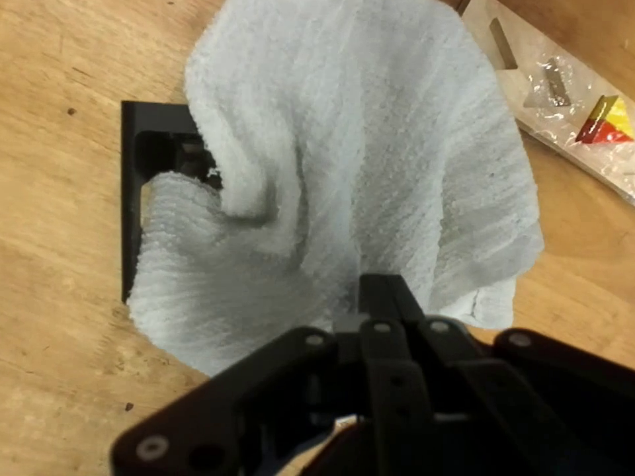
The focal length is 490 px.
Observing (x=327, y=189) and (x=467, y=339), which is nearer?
(x=467, y=339)

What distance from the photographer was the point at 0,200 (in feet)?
0.944

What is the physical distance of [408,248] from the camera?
16.9 centimetres

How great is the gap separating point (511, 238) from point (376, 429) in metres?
0.126

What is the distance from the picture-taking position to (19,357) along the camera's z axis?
1.006 feet

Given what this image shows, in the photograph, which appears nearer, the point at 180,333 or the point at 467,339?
the point at 467,339

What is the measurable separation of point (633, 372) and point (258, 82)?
5.29 inches

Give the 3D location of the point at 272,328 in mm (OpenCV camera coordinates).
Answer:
(-16, 32, 171)

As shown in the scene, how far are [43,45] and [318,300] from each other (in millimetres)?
235

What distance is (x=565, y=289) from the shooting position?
386 millimetres

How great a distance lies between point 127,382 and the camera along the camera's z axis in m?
0.325

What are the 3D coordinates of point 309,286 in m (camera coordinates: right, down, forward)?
(-0.003, 0.017, 0.172)

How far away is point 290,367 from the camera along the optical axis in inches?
4.27

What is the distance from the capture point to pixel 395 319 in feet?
0.445

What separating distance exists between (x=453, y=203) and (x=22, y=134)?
25.3 centimetres

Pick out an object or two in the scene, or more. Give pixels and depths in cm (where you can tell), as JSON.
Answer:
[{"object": "box", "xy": [153, 118]}, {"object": "towel", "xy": [335, 132], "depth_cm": 16.5}]

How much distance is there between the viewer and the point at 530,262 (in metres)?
0.189

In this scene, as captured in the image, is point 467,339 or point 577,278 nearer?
point 467,339
